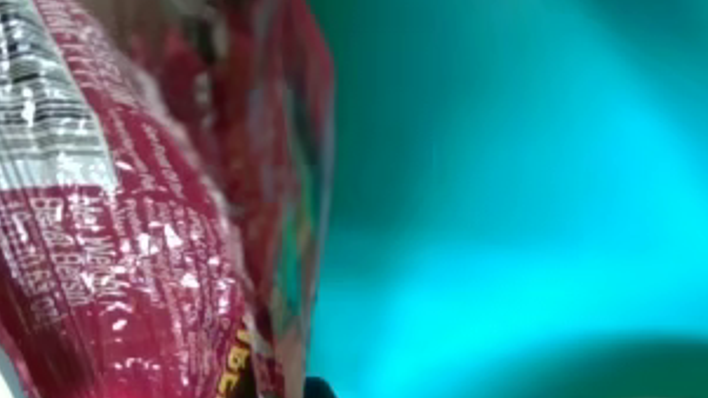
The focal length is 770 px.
### What's the depth of the spot at pixel 624,137 in this frame? Round it.
about 5 inches

### What's the depth of the spot at pixel 408,366 in this frame? Round it.
about 6 inches

### What's the depth of the spot at pixel 556,166 in this frame? Round it.
about 5 inches

### What's the depth of the spot at pixel 570,187 in this frame? Round it.
about 5 inches

### What's the depth of the spot at pixel 429,295 in this frame? Round it.
about 6 inches

### What's the depth of the spot at pixel 337,227 in this frame? Round it.
about 5 inches

### Find the depth of the spot at pixel 553,69. Round it.
about 5 inches

### How far is the spot at pixel 553,69 to the spot at pixel 408,366? Round it.
about 3 inches

